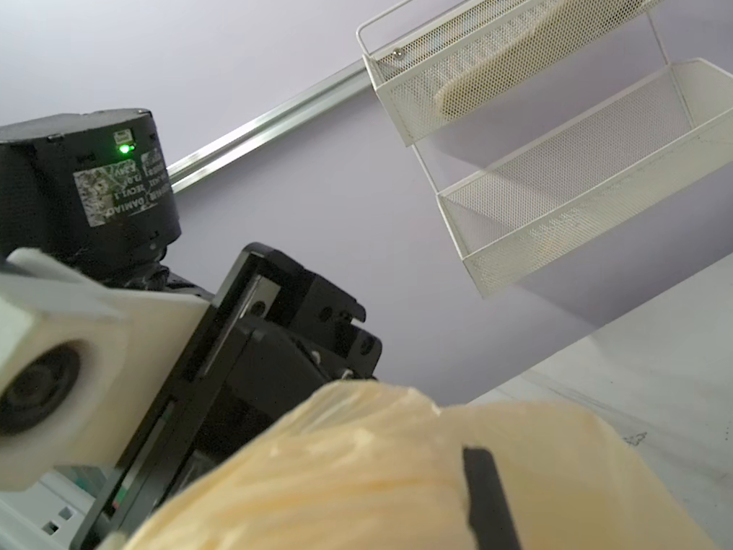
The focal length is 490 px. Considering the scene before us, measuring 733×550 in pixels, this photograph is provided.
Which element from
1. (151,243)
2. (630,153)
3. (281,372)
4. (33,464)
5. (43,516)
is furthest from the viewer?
(630,153)

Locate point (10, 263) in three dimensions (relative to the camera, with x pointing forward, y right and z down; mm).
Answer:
(117, -72, -4)

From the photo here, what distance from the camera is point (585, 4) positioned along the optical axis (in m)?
0.388

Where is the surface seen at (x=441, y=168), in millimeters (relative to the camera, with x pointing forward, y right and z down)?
(578, 93, -123)

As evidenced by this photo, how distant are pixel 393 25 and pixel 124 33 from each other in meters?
0.304

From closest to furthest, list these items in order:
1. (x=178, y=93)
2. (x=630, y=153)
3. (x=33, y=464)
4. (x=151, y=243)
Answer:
1. (x=33, y=464)
2. (x=151, y=243)
3. (x=630, y=153)
4. (x=178, y=93)

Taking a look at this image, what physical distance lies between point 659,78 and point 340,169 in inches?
15.69

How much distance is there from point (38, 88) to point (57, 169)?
0.518 meters

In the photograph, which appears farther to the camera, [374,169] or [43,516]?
[374,169]

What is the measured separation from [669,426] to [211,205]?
21.28 inches

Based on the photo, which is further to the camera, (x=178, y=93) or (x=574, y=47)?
(x=178, y=93)

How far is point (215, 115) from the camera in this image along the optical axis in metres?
0.595

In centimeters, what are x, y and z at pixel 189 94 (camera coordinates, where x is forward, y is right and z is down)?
(59.1, -20.2, -20.1)

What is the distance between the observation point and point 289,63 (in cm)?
56.9

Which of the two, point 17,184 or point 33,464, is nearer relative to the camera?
point 33,464

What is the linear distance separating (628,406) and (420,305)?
27.4cm

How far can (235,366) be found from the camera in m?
0.161

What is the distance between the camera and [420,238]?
2.016 ft

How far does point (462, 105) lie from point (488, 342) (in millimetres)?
318

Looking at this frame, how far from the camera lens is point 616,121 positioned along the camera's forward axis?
52.2 cm

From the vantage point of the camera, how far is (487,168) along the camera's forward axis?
55.8cm

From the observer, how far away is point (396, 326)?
2.135ft

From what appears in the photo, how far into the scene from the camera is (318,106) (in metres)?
0.566
